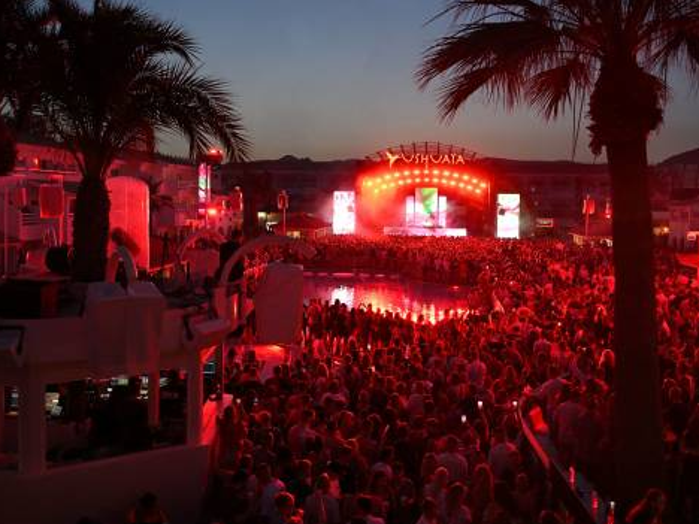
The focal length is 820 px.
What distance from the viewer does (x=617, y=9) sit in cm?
579

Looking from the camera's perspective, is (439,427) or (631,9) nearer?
(631,9)

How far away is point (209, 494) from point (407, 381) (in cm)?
374

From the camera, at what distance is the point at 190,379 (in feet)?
23.6

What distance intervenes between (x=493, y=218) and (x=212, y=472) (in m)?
50.0

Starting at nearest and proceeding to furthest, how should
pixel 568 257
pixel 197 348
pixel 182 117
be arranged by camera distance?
pixel 197 348, pixel 182 117, pixel 568 257

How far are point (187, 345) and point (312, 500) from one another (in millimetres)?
1817

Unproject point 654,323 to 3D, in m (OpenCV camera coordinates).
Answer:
(2.30, 0.46, 6.08)

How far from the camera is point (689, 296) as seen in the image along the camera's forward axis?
17512mm

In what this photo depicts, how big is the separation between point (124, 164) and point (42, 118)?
104 feet

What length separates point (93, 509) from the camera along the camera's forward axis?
6.53 metres

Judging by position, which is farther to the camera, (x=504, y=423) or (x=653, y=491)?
(x=504, y=423)

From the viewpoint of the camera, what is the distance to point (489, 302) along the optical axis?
21.7 m

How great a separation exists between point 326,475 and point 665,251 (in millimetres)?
33966

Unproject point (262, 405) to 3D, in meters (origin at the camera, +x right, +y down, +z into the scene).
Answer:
(-0.99, 1.63, 9.35)

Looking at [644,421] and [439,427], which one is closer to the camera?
[644,421]

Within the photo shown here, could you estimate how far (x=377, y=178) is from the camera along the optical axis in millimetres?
56412

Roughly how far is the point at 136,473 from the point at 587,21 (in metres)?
5.03

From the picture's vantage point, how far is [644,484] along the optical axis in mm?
6239

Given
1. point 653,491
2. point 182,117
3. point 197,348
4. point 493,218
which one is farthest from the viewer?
point 493,218

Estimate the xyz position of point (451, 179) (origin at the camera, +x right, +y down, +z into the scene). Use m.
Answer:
(6.94, -5.57, 55.08)

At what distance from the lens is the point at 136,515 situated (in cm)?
607

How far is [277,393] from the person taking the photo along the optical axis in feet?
32.8
